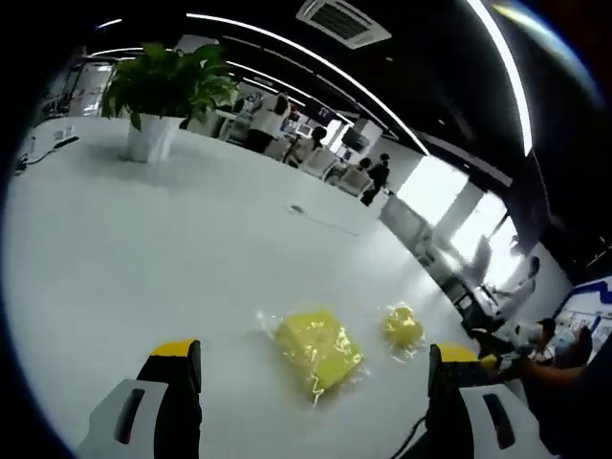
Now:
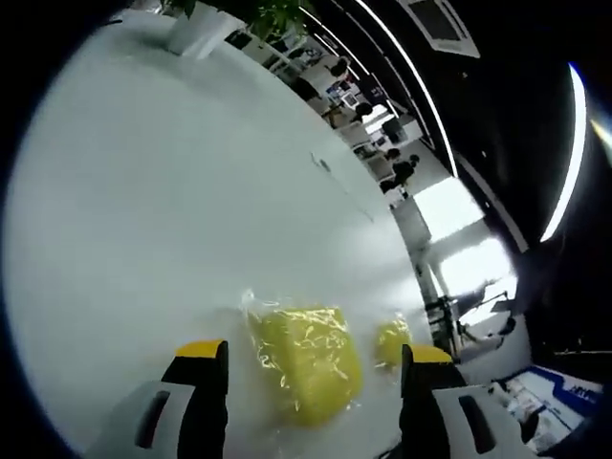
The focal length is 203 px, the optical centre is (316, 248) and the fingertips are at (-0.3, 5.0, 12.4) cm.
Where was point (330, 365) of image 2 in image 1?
[333, 346]
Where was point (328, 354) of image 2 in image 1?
[328, 340]
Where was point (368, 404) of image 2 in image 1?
[383, 374]
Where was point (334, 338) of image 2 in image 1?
[330, 329]
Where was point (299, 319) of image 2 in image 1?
[300, 321]
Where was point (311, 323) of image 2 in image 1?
[310, 320]
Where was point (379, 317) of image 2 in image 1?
[385, 311]
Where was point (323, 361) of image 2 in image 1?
[326, 345]
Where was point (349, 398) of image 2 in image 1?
[356, 368]
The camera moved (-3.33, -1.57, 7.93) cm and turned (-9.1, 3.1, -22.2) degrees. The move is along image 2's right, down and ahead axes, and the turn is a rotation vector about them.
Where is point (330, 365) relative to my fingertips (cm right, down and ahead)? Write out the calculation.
Match in image 1: (333, 346)
Lens distortion: large, but it has little effect on this depth
Corrected for the turn = (333, 346) rotated by (9.1, -3.1, 22.2) degrees = (291, 307)
Disparity in y = 307 - 365 = -58 px
Pixels from centre = 307 - 248 = 59 px
Depth = (focal length * move down - pixels from centre * move ahead) / disparity = (203 * (-1.57) - 59 * 7.93) / (-58) = (-318.71 - 467.87) / (-58) = -786.58 / (-58) = 13.6 cm
Right of the camera ≈ 1.1 cm
Down from the camera ≈ 8.9 cm
From the fingertips = (right, down, depth) - fingertips = (1.1, 8.9, 13.6) - (-0.3, 5.0, 12.4) = (1.4, 3.9, 1.2) cm
Would the fingertips close on that exact spot? no
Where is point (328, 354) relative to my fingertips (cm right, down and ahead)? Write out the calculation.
Match in image 1: (328, 340)
Lens distortion: small
Corrected for the turn = (328, 340) rotated by (9.1, -3.1, 22.2) degrees = (289, 300)
Disparity in y = 300 - 354 = -54 px
Pixels from centre = 300 - 248 = 52 px
Depth = (focal length * move down - pixels from centre * move ahead) / disparity = (203 * (-1.57) - 52 * 7.93) / (-54) = (-318.71 - 412.36) / (-54) = -731.07 / (-54) = 13.5 cm
Right of the camera ≈ 0.9 cm
Down from the camera ≈ 7.8 cm
From the fingertips = (right, down, depth) - fingertips = (0.9, 7.8, 13.5) - (-0.3, 5.0, 12.4) = (1.2, 2.8, 1.1) cm
Would the fingertips close on that exact spot? no
